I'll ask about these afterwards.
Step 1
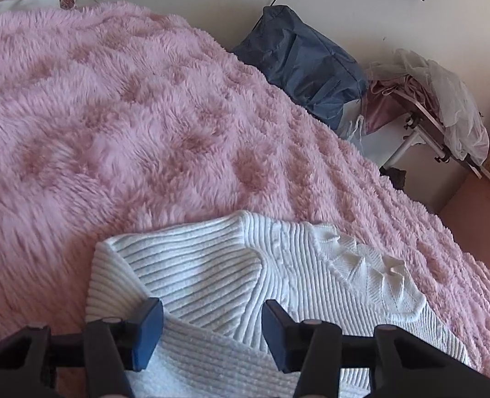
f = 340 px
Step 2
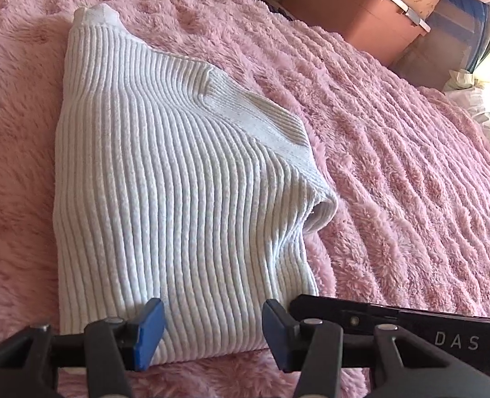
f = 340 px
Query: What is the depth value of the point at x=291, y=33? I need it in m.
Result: 0.70 metres
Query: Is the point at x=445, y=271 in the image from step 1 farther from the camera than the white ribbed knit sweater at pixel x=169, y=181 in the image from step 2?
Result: yes
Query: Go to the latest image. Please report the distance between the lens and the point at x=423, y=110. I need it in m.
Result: 0.91 metres
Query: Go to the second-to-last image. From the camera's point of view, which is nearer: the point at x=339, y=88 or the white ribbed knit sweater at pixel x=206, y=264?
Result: the white ribbed knit sweater at pixel x=206, y=264
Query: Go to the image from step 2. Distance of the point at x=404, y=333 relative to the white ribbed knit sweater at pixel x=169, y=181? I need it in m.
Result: 0.14 metres
